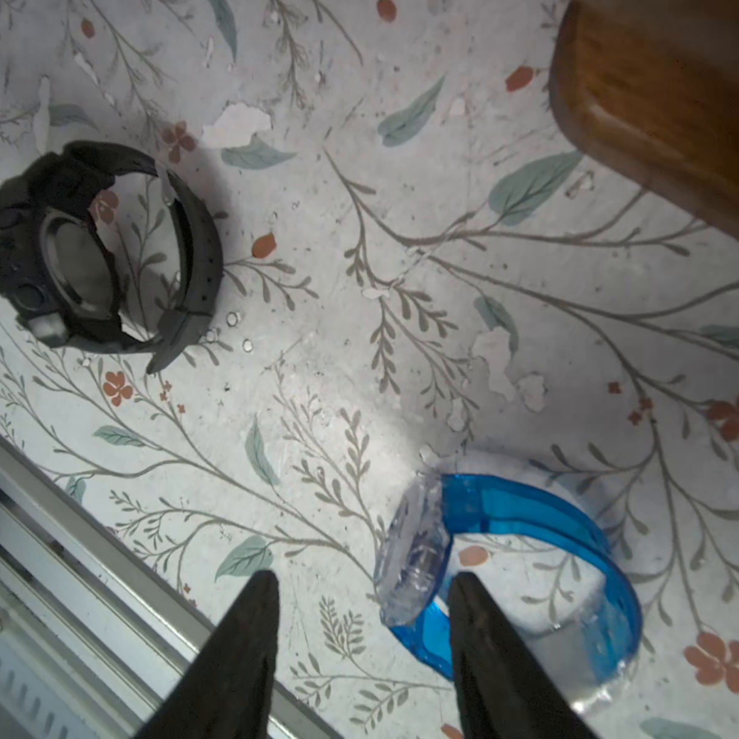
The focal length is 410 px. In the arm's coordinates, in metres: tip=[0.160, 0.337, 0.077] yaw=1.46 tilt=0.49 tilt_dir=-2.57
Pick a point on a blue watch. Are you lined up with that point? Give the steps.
Blue watch: at (587, 650)
Spot straight below the gripper: (419, 493)
Gap right in the image ~ 0.056 m
Gap up in the image ~ -0.037 m
Image right, in the arm's axes = (cos(yaw), sin(yaw)) = (cos(1.46), sin(1.46)) = (0.111, 0.994)
Image up, in the arm's axes = (-sin(yaw), cos(yaw)) = (-0.994, 0.111)
Move = gap right * image right + gap up * image up = 0.056 * (0.111, 0.994) + (-0.037) * (-0.994, 0.111) = (0.043, 0.052) m
New position = tip + move = (0.160, 0.337) + (0.043, 0.052) = (0.203, 0.389) m
Length of the move = sqrt(0.043**2 + 0.052**2) = 0.067 m
Lined up (within 0.02 m)? 0.067 >= 0.02, so no
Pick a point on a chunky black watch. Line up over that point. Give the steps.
Chunky black watch: at (50, 263)
Spot straight below the gripper: (419, 493)
Gap right in the image ~ -0.120 m
Gap up in the image ~ 0.077 m
Image right, in the arm's axes = (cos(yaw), sin(yaw)) = (cos(1.46), sin(1.46)) = (0.111, 0.994)
Image up, in the arm's axes = (-sin(yaw), cos(yaw)) = (-0.994, 0.111)
Move = gap right * image right + gap up * image up = -0.120 * (0.111, 0.994) + 0.077 * (-0.994, 0.111) = (-0.090, -0.111) m
New position = tip + move = (0.160, 0.337) + (-0.090, -0.111) = (0.070, 0.226) m
Length of the move = sqrt((-0.090)**2 + (-0.111)**2) = 0.143 m
Lined up to begin with (within 0.02 m)? 0.143 >= 0.02, so no
